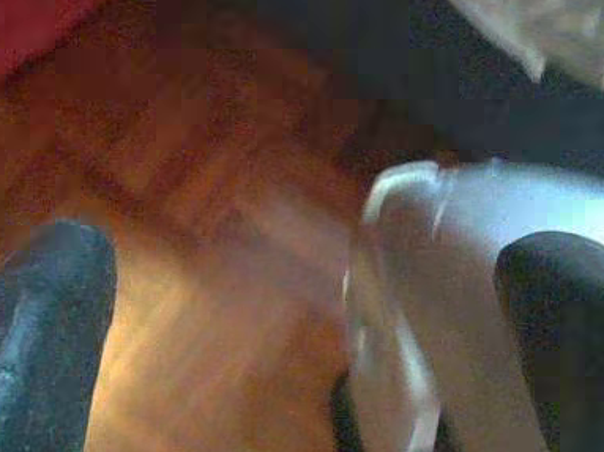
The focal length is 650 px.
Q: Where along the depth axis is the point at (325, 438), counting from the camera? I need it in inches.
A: 21
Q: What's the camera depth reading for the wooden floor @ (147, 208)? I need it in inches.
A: 23
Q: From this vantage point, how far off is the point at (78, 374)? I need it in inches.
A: 3
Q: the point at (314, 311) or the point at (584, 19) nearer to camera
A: point at (584, 19)
